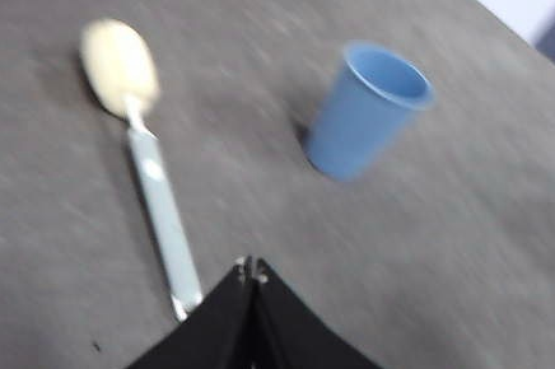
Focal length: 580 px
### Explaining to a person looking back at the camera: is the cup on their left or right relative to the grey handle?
Left.

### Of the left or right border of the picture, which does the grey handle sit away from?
Right.

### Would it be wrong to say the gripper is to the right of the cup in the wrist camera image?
Yes.

